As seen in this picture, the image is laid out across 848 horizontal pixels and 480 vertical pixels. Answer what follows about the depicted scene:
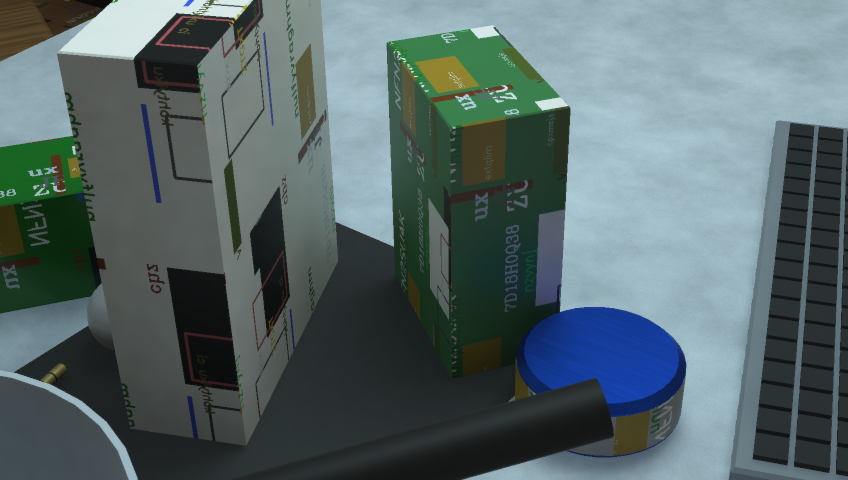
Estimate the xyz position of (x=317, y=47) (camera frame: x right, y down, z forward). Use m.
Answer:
(-0.057, -0.103, 0.676)

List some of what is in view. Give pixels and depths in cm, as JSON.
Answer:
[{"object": "can", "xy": [621, 368], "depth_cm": 62.4}]

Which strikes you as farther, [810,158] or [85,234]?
[810,158]

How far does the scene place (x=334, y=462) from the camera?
44.0 cm

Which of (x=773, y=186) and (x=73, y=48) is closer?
(x=73, y=48)

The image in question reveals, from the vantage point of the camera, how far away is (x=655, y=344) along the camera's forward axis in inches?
25.15

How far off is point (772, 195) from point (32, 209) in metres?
0.45

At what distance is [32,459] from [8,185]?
0.770 ft

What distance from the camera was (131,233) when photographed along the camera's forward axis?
1.880 feet

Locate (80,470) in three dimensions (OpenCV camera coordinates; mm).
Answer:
(-138, 93, 508)

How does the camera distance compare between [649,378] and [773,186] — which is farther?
[773,186]

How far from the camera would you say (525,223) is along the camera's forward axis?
63.3 centimetres

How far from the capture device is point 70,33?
1.05 metres

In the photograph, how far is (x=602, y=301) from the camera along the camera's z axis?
28.73 inches

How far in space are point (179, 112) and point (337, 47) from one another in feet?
1.65

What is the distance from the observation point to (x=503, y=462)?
44.1 cm

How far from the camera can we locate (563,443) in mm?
441

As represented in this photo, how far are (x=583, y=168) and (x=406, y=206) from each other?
201mm
